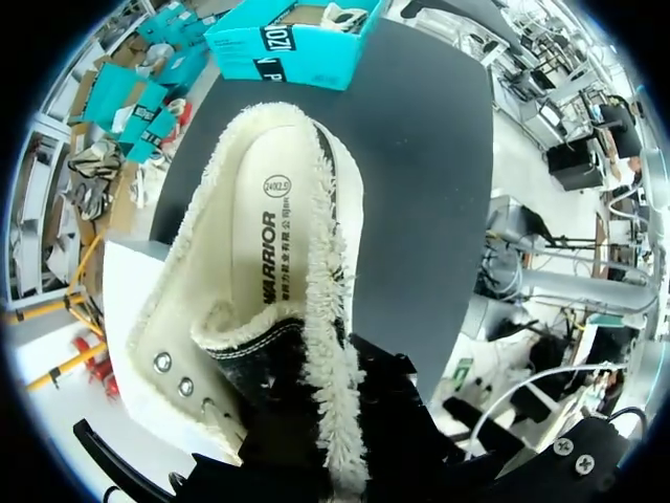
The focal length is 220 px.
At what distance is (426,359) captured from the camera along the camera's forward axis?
406mm

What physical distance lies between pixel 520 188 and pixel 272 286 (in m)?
1.905

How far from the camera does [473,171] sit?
0.398 metres

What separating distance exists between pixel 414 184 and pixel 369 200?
0.312ft

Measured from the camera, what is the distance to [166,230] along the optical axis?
0.334 m

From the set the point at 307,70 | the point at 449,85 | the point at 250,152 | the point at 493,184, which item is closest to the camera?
the point at 250,152

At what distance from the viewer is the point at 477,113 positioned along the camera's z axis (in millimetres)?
396

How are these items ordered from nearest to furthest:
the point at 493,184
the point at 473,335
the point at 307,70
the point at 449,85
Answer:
the point at 307,70
the point at 449,85
the point at 473,335
the point at 493,184

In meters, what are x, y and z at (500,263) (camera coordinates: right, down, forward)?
(0.871, 0.032, 0.984)

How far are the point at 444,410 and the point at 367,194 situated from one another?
1746 millimetres

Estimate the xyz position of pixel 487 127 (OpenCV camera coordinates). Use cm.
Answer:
(37.2, -33.3, 40.1)

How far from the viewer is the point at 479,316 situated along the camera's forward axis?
0.934 meters

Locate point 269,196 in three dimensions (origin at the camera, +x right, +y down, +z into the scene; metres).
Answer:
(-0.041, -0.035, 0.118)

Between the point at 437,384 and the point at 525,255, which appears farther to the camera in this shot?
the point at 525,255

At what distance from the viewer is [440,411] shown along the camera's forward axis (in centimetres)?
127.4

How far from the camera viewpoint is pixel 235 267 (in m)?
0.120

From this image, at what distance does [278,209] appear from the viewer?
0.118 m

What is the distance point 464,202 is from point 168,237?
0.600m

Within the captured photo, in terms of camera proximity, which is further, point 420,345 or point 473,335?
point 473,335

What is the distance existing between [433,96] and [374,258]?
40.6cm

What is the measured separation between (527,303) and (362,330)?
4.073 ft

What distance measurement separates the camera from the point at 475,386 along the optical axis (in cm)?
130.3
